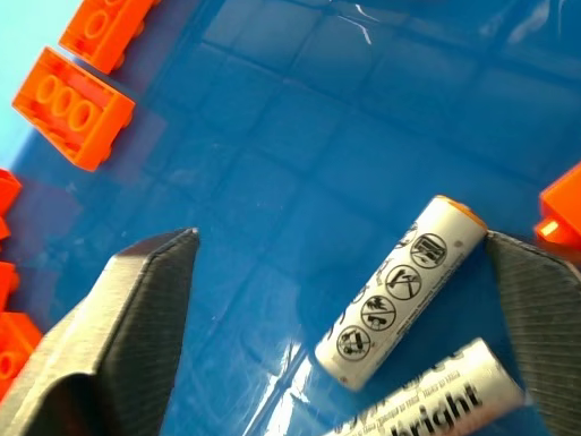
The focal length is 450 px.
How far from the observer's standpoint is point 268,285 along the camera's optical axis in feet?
0.438

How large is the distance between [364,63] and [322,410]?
101 mm

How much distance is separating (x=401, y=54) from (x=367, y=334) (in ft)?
0.266

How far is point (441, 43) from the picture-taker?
0.126 m

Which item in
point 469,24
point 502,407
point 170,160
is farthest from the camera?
point 170,160

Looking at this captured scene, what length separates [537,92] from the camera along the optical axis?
112 mm

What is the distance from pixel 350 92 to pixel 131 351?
101 mm

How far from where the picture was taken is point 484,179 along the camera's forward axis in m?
0.113

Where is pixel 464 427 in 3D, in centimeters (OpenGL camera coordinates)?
(3.7, -4.4, -9.5)

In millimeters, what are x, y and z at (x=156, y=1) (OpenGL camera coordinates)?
(-57, 93, -188)

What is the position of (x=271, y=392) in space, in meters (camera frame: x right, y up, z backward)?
(-0.005, -0.049, -0.126)

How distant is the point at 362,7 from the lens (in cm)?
14.2

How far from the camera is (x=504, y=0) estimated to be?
0.121m

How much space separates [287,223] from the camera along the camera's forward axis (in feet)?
0.445

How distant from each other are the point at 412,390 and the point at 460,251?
0.108 feet

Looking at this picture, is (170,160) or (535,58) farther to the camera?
(170,160)

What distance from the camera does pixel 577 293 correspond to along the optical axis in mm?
70

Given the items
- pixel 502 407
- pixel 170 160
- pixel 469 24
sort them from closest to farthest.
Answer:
pixel 502 407 → pixel 469 24 → pixel 170 160

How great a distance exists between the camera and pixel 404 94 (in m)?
0.128

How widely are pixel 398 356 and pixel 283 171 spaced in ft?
0.209

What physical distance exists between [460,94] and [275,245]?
6.7 centimetres

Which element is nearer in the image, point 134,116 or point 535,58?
point 535,58

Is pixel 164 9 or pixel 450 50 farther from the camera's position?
pixel 164 9
